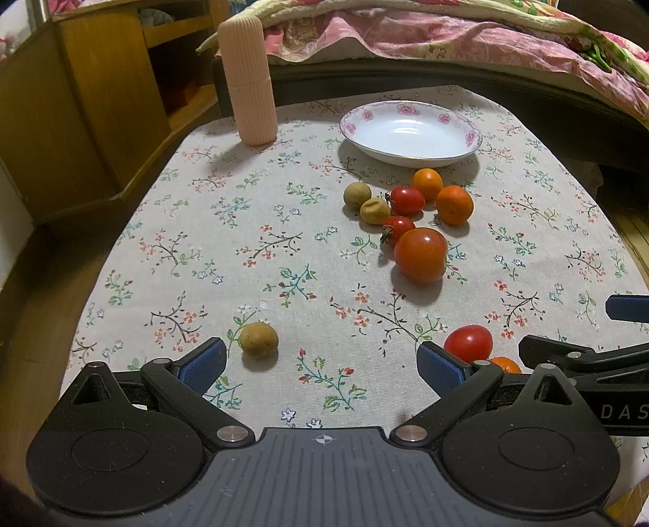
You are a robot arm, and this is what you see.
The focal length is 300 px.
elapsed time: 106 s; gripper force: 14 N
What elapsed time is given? 106 s
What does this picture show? A black gripper is in front of a round table with a floral covering, which holds tomatoes, other small round items, a white dish and a ribbed pink cylinder.
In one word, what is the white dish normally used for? Serving
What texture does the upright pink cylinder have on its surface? Vertical ribs or grooves
Depth reading at point column 140, row 287 (cm)? Number only. 24.3
Which one is closer to the lens, point column 527, row 197 or the plate at column 471, row 138, in this image? point column 527, row 197
